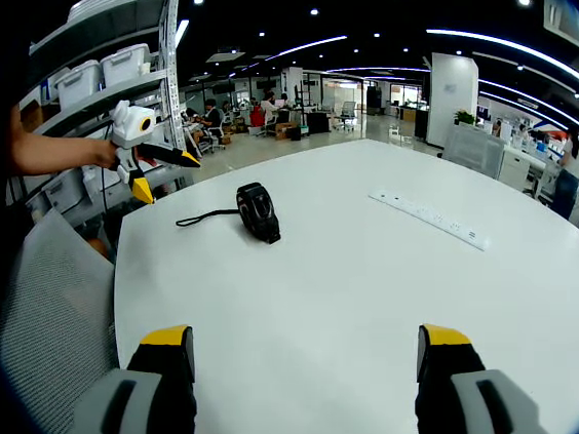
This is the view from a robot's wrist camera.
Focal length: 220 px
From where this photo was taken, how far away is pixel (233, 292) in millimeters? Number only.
279
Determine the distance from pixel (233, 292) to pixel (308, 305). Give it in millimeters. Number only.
104
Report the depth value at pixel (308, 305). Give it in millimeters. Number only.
252
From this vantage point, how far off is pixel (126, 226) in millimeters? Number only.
483
